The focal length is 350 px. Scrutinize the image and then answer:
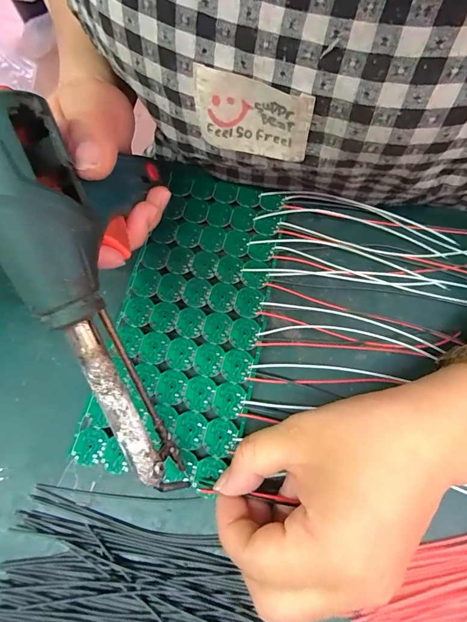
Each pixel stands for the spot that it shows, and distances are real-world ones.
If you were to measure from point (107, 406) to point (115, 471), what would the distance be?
0.07 metres

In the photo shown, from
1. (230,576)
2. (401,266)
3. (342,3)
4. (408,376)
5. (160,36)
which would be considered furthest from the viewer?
(401,266)

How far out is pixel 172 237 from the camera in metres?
0.26

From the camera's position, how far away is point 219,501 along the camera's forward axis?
178 mm

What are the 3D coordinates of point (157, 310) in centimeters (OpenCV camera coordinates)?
(-5.1, 0.0, 23.7)

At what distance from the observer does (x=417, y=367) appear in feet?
0.73

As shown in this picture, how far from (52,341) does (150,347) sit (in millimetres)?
69

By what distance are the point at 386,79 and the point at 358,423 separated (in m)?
0.14

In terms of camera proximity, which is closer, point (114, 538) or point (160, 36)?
point (160, 36)

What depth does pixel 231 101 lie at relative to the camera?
171 mm

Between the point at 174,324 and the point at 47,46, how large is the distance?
1.91 meters

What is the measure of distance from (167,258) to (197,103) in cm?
10.4

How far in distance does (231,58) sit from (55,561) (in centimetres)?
26.7

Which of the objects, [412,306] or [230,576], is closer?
[230,576]

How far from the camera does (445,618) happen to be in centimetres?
17.2

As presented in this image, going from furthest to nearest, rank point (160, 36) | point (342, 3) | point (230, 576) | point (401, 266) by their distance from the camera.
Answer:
1. point (401, 266)
2. point (230, 576)
3. point (160, 36)
4. point (342, 3)

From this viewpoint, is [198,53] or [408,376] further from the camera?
[408,376]

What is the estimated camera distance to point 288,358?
228 mm

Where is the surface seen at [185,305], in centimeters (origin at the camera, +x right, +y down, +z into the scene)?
(-3.3, -0.3, 23.8)

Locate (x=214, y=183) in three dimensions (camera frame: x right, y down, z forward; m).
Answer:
(-0.015, -0.099, 0.276)

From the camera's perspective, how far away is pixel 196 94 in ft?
0.57

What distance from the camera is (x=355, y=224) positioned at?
0.27 metres

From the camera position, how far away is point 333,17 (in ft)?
0.45
